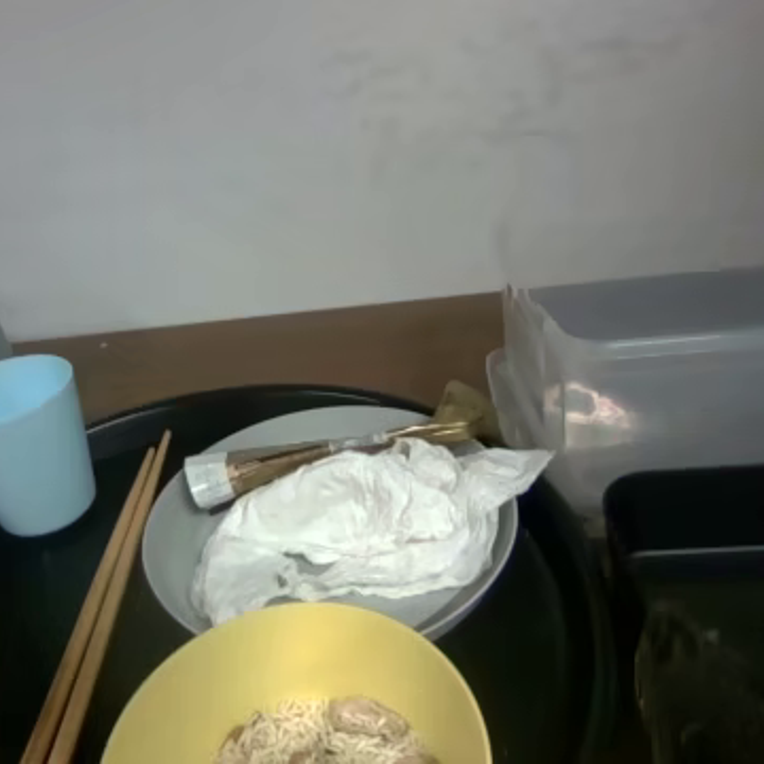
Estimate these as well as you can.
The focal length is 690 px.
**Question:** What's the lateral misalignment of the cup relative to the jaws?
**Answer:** Left: 0.149 metres

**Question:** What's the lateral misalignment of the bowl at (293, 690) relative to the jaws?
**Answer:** Left: 0.005 metres

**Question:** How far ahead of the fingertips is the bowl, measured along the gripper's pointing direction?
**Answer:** 0.103 metres

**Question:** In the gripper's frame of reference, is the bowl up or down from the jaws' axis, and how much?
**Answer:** Down: 0.130 metres

